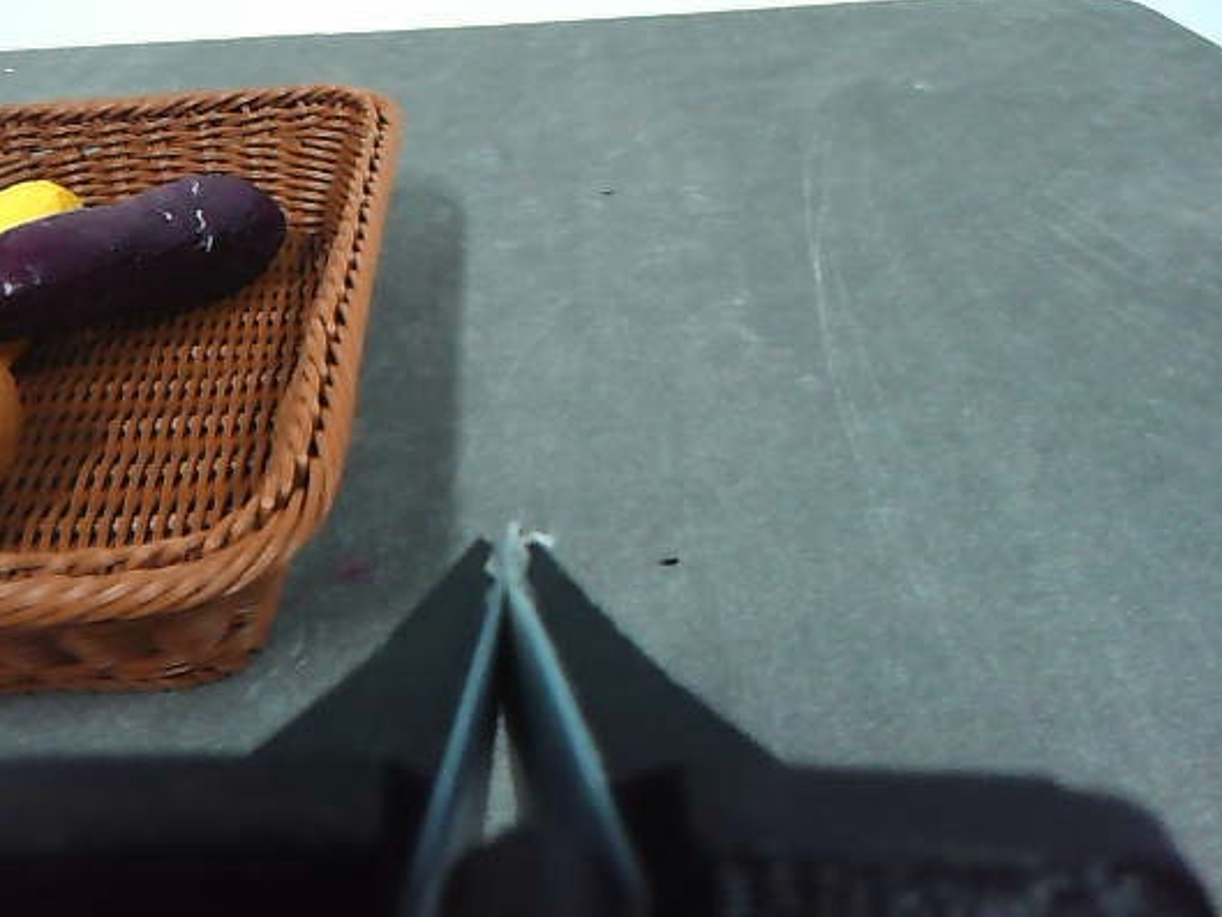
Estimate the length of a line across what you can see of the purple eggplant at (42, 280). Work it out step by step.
Real size ≈ 3.6 cm
Edges: (26, 222), (57, 331)
Size in the image = √((57 - 26)² + (331 - 222)²) = 113 px
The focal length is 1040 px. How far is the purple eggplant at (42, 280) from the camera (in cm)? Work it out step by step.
Distance from the camera = focal length × real size / size in the image = 1040 × 3.6 / 113 = 33.1 cm
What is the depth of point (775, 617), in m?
0.276
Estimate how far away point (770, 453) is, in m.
0.331
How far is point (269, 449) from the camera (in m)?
0.330
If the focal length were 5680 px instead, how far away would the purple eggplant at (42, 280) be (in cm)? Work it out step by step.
Distance from the camera = focal length × real size / size in the image = 5680 × 3.6 / 113 = 181.0 cm
